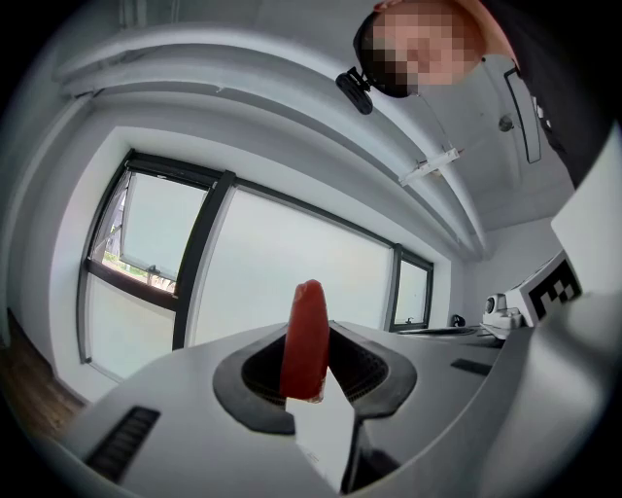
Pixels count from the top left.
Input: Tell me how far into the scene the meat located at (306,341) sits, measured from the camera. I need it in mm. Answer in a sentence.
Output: In this image, the depth of the meat located at (306,341) is roughly 70 mm.
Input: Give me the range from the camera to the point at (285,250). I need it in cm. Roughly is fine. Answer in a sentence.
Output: The distance between the lens and the point at (285,250) is 100 cm.
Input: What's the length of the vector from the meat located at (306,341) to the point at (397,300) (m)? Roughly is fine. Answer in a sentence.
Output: Going straight from the meat located at (306,341) to the point at (397,300) covers 1.64 m.
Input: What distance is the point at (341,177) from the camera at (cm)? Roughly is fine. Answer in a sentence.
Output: The point at (341,177) lies at roughly 86 cm from the camera.
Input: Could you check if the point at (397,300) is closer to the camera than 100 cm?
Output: Nope.
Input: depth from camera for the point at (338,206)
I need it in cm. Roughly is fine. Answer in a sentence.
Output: From the lens, the point at (338,206) is about 102 cm away.
